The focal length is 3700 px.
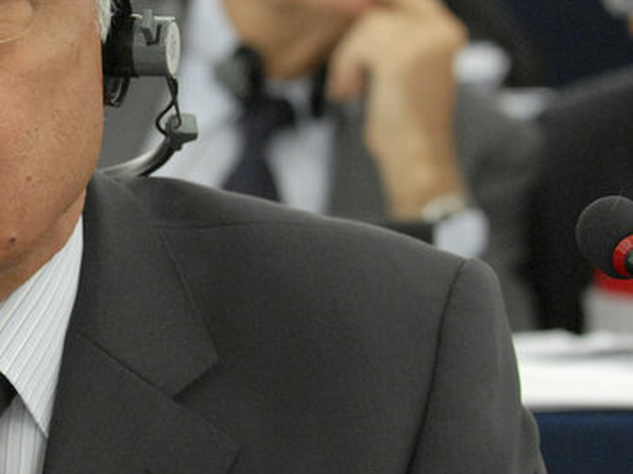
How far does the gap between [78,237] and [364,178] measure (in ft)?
11.1

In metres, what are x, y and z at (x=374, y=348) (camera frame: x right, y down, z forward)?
(0.05, 0.09, 2.94)

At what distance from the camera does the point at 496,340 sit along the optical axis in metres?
3.00

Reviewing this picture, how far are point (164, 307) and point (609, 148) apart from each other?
359 cm

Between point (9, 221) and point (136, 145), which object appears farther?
point (136, 145)

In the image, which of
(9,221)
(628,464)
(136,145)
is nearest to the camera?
(9,221)

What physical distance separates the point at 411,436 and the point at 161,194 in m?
0.50

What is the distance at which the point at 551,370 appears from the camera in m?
4.05

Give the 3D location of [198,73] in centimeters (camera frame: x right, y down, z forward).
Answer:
(-21, -30, 669)

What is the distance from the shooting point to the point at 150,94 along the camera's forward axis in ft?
19.8

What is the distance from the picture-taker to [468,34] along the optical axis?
8057 millimetres

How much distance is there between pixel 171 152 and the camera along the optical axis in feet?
10.4

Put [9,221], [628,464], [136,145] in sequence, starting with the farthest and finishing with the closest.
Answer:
[136,145] > [628,464] > [9,221]

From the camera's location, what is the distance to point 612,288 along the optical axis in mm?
5603

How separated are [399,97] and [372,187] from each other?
22 cm

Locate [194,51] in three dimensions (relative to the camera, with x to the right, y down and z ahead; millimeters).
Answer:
(-223, -339, 6769)

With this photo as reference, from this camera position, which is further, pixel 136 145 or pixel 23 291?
pixel 136 145

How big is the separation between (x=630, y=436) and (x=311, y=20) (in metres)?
3.22

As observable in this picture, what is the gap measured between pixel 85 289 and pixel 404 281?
26cm

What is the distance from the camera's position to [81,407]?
288cm

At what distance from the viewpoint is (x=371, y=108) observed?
21.9 ft

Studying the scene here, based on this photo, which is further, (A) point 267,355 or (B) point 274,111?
(B) point 274,111

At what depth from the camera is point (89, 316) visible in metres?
3.00
